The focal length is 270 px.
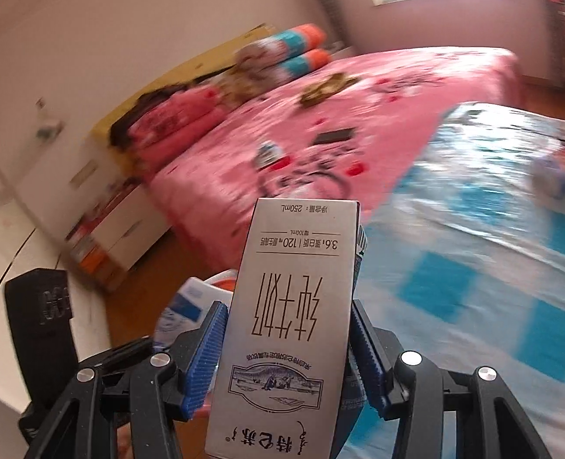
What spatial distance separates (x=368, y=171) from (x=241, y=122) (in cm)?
109.4

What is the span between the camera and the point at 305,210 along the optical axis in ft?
0.44

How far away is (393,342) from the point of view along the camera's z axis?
82 millimetres

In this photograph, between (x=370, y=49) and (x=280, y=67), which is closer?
(x=280, y=67)

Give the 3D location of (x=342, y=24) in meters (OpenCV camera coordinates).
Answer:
(0.652, -2.324, 2.322)

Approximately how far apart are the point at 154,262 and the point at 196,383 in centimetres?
185.7

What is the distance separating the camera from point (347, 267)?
0.11 meters

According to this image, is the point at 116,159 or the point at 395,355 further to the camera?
the point at 116,159

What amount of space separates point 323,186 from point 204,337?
492mm

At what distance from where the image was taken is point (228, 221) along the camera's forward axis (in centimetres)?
66.8

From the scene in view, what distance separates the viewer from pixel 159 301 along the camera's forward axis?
1.37 m

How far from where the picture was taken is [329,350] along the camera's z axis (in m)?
0.10

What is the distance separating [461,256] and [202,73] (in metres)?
2.32

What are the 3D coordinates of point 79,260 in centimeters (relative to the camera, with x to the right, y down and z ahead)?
(-144.9, 20.5, 150.5)

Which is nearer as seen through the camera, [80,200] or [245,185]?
[245,185]

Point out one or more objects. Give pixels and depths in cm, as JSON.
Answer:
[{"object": "silver milk carton", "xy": [288, 335], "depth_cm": 10.2}, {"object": "blue checked table", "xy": [506, 291], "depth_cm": 15.3}]

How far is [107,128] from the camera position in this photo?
1.58 metres

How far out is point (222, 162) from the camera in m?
1.03
